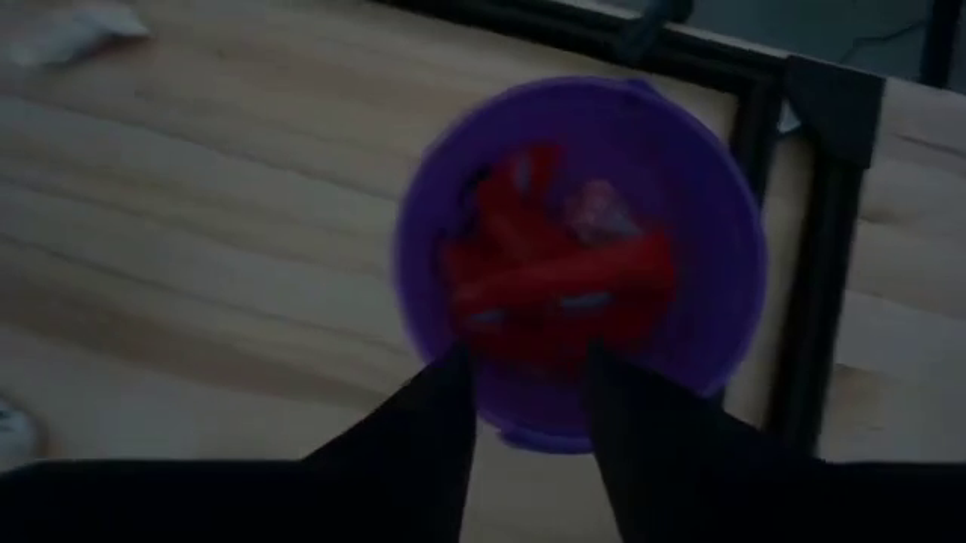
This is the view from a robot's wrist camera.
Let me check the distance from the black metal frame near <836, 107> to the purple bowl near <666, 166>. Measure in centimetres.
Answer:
It's about 15.8 centimeters.
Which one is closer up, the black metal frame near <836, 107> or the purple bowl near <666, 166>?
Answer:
The closer one is the purple bowl.
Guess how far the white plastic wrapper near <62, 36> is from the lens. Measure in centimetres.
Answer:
The white plastic wrapper near <62, 36> sits about 33.6 centimeters away.
